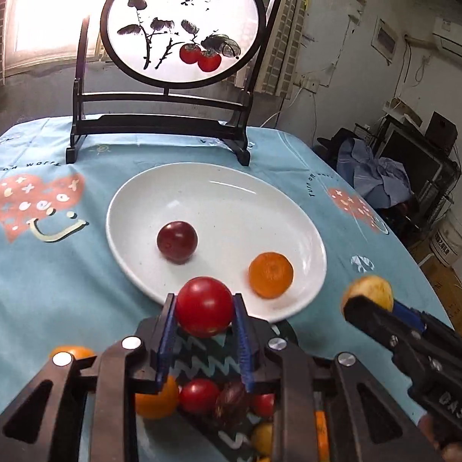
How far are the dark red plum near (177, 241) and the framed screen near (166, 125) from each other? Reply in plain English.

The vector from the dark red plum to the framed screen has a length of 31.6 cm.

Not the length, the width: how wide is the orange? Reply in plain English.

The real-world width of the orange is close to 4.6 cm.

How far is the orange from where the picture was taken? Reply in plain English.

Relative to the camera, the orange sits at a depth of 21.1 cm.

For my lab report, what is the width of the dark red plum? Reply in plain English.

Width-wise, the dark red plum comes in at 4.0 cm.

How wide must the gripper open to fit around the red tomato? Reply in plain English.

From the image, the width of the red tomato is estimated at 2.8 cm.

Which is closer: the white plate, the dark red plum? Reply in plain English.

Of the white plate and the dark red plum, the shallower in depth is the dark red plum.

